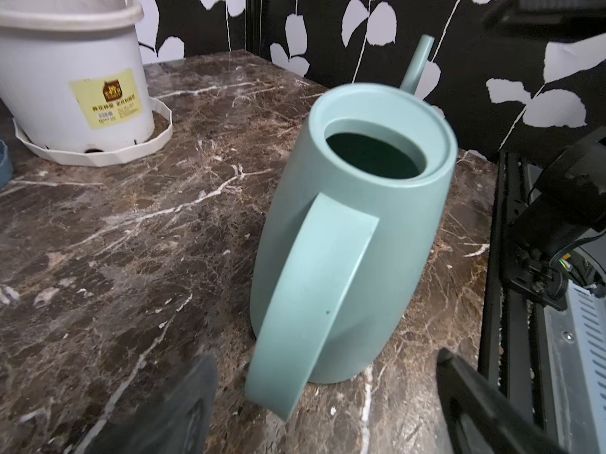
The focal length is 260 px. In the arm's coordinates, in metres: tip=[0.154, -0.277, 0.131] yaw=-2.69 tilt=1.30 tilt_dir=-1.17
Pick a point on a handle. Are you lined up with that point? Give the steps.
Handle: pixel (315, 299)
Spot straight below the gripper: (293, 434)
Gap right in the image ≈ -0.007 m, ignoring height (the point only appears right of the landing spot because of the viewpoint)
Gap up in the image ≈ 0.015 m
Image right, in the arm's axes = (cos(yaw), sin(yaw)) = (cos(-2.69), sin(-2.69)) = (-0.900, -0.436)
Image up, in the arm's axes = (-sin(yaw), cos(yaw)) = (0.436, -0.900)
Move = gap right × image right + gap up × image up = -0.007 × (-0.900, -0.436) + 0.015 × (0.436, -0.900) = (0.013, -0.010) m
Target = tip + move = (0.154, -0.277) + (0.013, -0.010) = (0.167, -0.287) m
Distance to move = √(0.013² + (-0.010)²) = 0.016 m
Lined up (within 0.02 m)? 0.016 < 0.02, so yes
